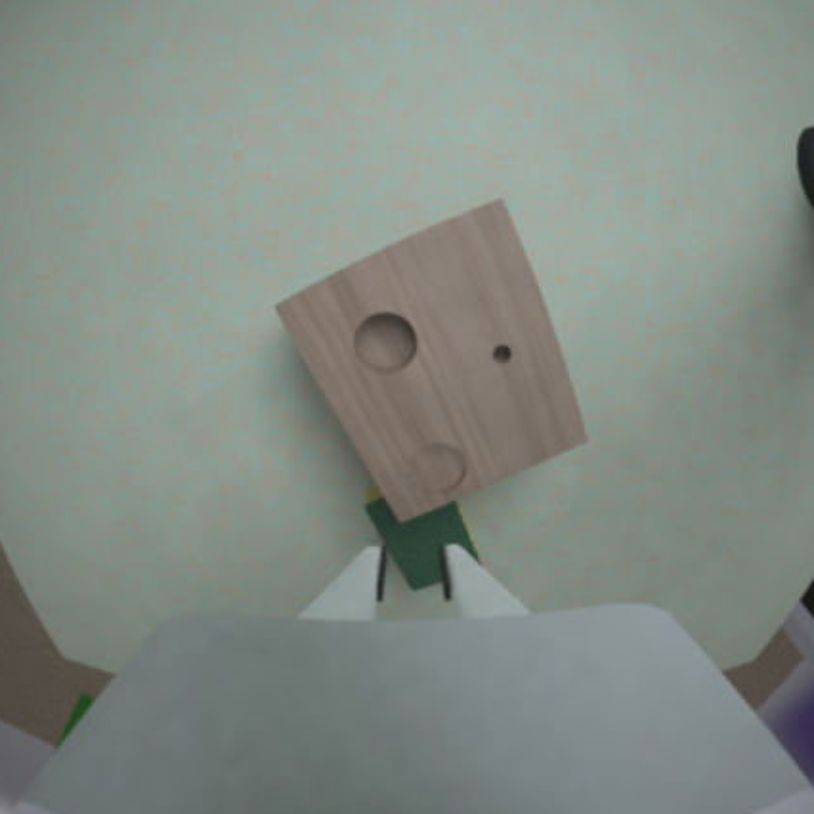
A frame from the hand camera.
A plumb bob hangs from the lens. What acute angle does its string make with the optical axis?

22 degrees

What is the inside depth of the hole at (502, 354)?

12 mm

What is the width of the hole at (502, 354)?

10 mm

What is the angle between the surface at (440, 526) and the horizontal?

0 degrees

